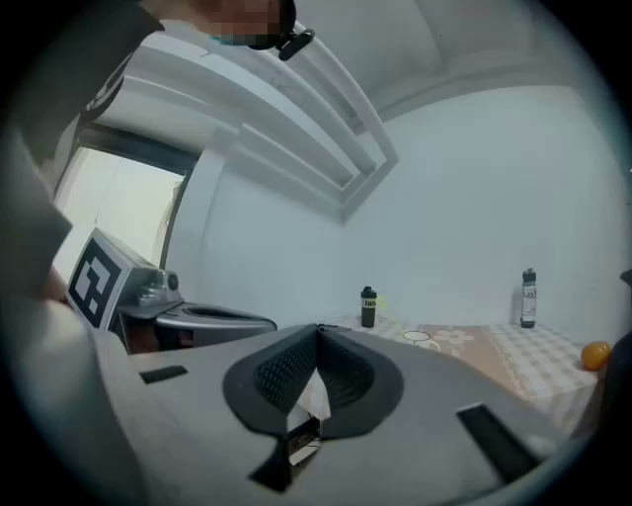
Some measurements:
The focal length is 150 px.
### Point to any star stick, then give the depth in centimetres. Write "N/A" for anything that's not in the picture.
N/A

### Point to any cup, then give the depth in centimetres. Write "N/A" for anything that's not in the picture.
(419, 339), 34.5 centimeters

### I'm trying to figure out if the spot at pixel (292, 321) or the spot at pixel (326, 279) is closer to the camera. Which?
It's the spot at pixel (292, 321).

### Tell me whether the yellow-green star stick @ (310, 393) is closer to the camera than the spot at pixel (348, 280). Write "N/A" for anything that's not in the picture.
N/A

